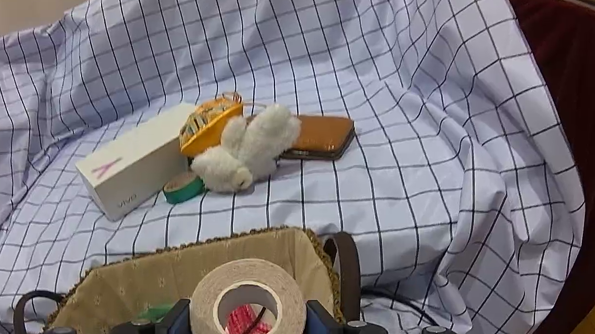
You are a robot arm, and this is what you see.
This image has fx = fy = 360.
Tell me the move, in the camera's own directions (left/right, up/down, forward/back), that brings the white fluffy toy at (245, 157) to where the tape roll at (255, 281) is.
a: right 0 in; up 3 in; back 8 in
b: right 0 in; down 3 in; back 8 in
b
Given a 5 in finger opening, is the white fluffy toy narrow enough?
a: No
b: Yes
b
